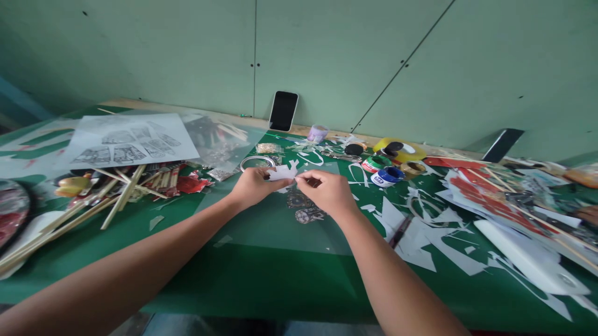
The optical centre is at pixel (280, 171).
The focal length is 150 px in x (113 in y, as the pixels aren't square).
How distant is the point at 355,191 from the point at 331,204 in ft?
0.581

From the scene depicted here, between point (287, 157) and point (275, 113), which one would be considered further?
point (275, 113)

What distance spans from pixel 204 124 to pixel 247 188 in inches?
14.18

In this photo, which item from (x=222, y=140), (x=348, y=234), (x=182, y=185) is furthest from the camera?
(x=222, y=140)

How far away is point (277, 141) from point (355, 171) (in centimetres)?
25.8

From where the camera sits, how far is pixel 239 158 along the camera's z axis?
1.264 ft

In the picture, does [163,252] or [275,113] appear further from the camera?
[275,113]

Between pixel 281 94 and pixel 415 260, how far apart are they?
616mm

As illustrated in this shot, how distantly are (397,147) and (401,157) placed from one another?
75mm

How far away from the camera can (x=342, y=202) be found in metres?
0.227

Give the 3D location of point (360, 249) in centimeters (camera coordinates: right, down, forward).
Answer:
(11.1, 14.5, 21.1)

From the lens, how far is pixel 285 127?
52.0 cm

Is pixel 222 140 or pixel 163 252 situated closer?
pixel 163 252

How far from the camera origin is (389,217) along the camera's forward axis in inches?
12.92

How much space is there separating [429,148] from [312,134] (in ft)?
1.768

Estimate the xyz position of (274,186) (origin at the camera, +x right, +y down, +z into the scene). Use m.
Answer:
(-0.011, 0.035, 0.261)

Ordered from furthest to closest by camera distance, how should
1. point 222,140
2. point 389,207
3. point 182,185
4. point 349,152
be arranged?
point 349,152
point 222,140
point 389,207
point 182,185

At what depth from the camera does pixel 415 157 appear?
0.486m

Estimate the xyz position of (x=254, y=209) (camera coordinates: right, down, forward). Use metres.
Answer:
(-0.052, 0.098, 0.294)

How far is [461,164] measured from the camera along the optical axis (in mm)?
487

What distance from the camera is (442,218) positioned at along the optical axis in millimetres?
346

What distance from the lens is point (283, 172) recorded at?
0.267 metres

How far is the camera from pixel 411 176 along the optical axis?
437 mm
